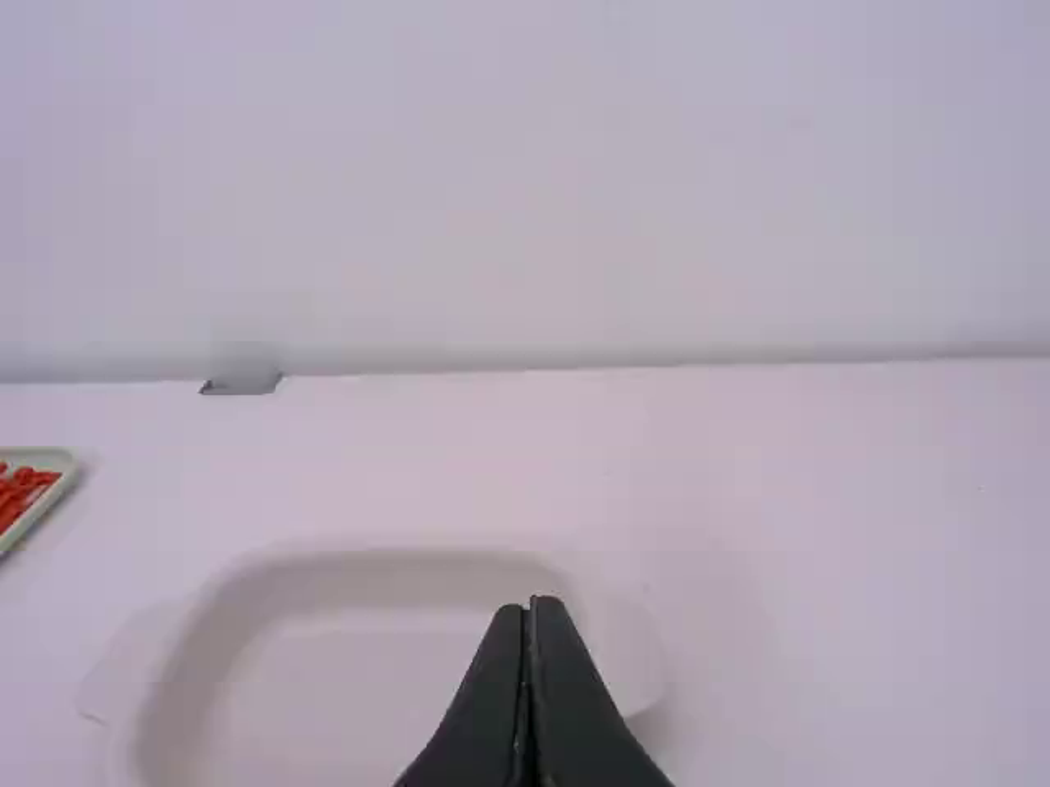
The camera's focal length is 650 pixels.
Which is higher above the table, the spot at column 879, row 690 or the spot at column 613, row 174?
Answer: the spot at column 613, row 174
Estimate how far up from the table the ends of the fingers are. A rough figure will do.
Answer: around 19 cm
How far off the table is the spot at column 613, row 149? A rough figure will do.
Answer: around 18 cm
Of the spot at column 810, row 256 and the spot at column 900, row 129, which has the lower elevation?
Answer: the spot at column 810, row 256
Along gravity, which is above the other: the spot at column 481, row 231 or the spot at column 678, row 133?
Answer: the spot at column 678, row 133
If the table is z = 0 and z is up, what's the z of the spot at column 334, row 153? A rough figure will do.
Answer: around 19 cm
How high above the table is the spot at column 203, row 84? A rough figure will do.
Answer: around 24 cm
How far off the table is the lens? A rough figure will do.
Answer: around 27 cm
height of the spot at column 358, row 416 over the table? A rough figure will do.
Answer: around 0 cm
